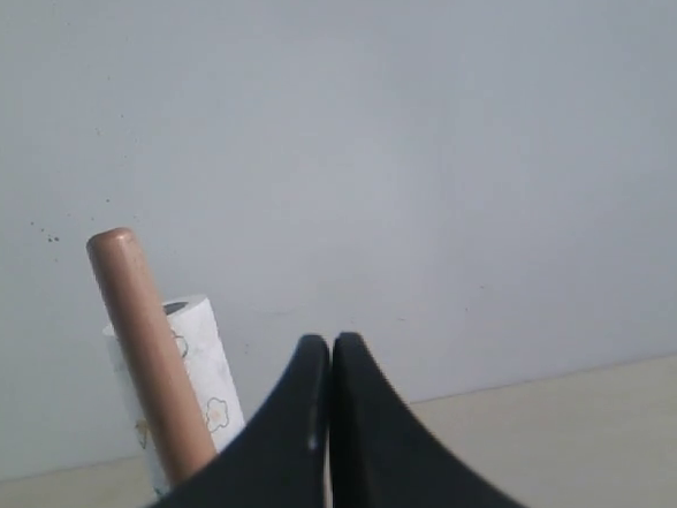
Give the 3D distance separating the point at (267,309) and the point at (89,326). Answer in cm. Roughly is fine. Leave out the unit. 25
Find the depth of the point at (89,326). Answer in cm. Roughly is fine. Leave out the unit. 77
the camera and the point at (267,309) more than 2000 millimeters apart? No
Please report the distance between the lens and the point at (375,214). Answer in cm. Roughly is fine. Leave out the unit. 67
